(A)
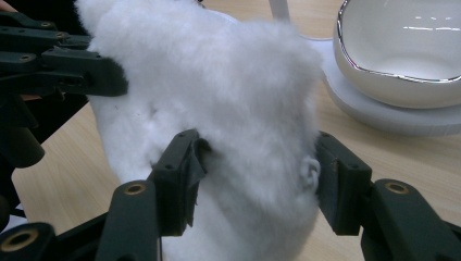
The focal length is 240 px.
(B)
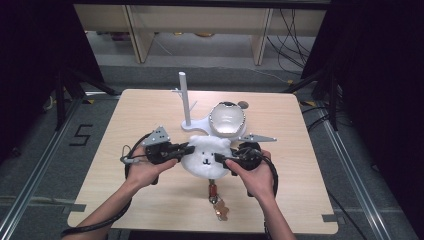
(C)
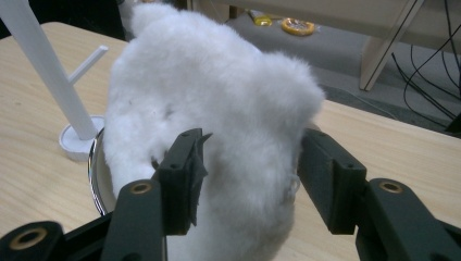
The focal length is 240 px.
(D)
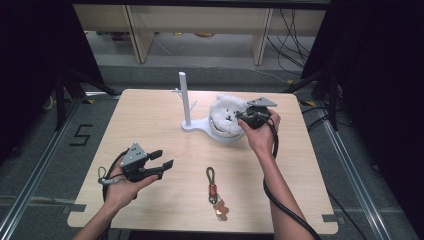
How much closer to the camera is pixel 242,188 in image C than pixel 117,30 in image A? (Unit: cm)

3.1 centimetres

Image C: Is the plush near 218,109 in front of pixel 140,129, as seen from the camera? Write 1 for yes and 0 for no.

1

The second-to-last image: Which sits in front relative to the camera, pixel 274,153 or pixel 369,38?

pixel 274,153

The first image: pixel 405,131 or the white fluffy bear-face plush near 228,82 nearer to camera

the white fluffy bear-face plush near 228,82

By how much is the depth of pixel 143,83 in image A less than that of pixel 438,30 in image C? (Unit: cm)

101.8 centimetres

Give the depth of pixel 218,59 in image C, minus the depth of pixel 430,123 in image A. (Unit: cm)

-8.5 centimetres

